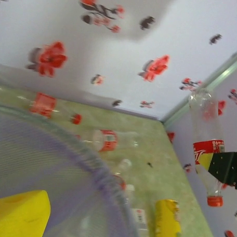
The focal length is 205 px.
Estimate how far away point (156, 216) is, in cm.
57.1
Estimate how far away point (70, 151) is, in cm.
22.0
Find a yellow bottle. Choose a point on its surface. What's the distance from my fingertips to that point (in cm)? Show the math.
Where the fingertips would meet: pixel (145, 188), depth ≈ 9.5 cm
Yellow bottle: pixel (167, 224), depth ≈ 53.2 cm
Forward = object depth − fingertip depth = 53.2 − 9.5 = 43.7 cm
Right of the fingertips ≈ 6.1 cm
Down from the fingertips ≈ 23.1 cm
Total distance = √(forward² + right² + down²) = √(43.7² + 6.1² + 23.1²) = 49.8 cm
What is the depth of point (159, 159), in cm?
78.2
